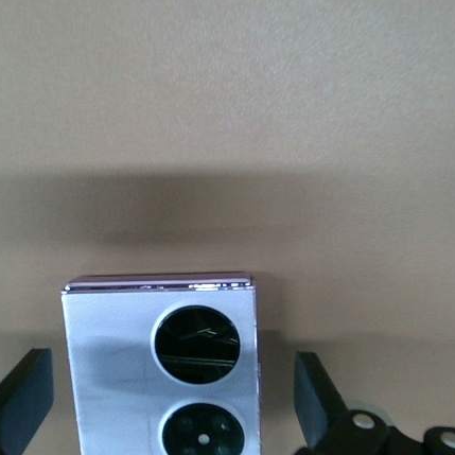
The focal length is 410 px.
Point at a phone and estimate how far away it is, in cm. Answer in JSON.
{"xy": [162, 354], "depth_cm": 14.6}
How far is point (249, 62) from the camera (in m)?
0.149
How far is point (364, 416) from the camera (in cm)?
10.4
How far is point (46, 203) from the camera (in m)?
0.164
